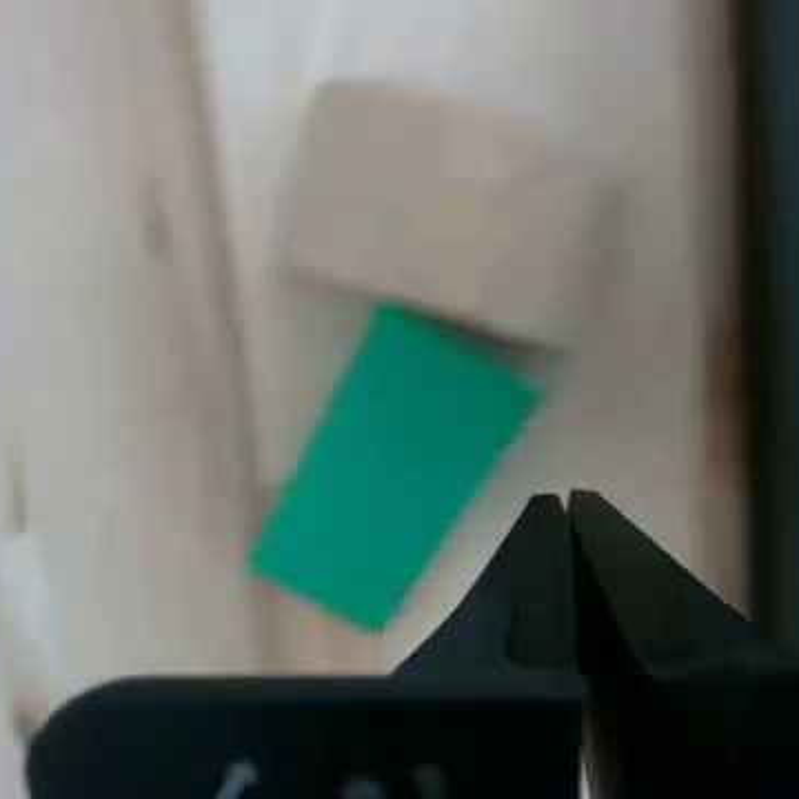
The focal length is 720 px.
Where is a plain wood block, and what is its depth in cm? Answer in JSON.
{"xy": [382, 234], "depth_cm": 11.9}
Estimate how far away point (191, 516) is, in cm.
13.2
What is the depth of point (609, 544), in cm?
8.6
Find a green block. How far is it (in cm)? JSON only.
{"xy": [433, 402], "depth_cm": 12.2}
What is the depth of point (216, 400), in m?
0.13
